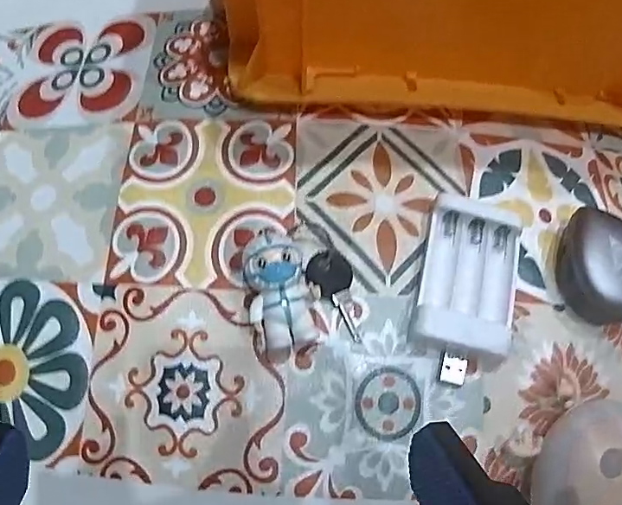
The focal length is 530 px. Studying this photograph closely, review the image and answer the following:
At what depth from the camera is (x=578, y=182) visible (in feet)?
0.93

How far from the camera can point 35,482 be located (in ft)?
0.67

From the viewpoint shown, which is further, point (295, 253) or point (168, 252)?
point (168, 252)

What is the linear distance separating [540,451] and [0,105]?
1.214 ft

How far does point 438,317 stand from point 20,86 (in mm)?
290

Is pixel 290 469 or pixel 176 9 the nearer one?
pixel 290 469

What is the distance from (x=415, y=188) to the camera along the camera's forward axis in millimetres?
276

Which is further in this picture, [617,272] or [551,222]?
[551,222]

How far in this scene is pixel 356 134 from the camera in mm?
288

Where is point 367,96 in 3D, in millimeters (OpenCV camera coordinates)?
(32, -84, 279)

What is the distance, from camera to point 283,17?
0.24m

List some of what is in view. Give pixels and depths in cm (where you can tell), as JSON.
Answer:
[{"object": "grey teardrop case", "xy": [606, 265], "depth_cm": 23.3}, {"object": "small figurine keyring", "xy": [280, 303]}, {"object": "black-headed key", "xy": [332, 281], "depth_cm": 24.6}, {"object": "white battery charger", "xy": [468, 281], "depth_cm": 24.8}]

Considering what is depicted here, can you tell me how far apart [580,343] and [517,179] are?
95mm

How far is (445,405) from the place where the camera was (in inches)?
9.05

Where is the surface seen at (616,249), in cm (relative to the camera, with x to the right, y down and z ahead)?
(15.4, -0.4, 23.5)

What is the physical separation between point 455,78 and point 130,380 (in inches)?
9.26

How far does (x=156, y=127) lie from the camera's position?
0.29 meters

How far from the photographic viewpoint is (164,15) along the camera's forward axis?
0.33m
